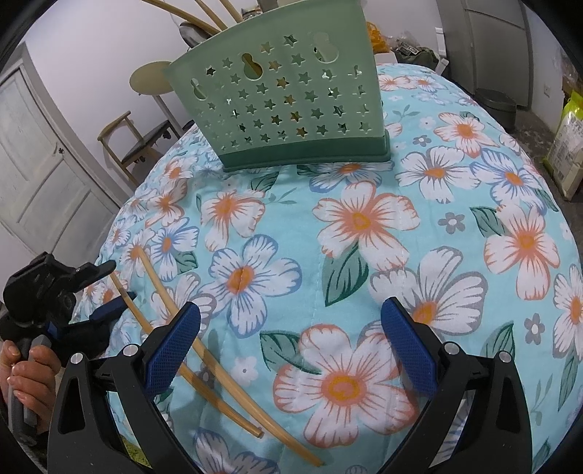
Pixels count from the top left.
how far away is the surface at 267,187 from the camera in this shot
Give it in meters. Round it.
0.19 meters
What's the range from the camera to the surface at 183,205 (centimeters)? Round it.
22 centimeters
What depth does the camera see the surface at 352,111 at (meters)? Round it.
0.15 meters
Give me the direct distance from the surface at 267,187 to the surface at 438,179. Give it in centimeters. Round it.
14 centimeters
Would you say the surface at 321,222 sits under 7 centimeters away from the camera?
no
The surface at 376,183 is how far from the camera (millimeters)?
151 millimeters
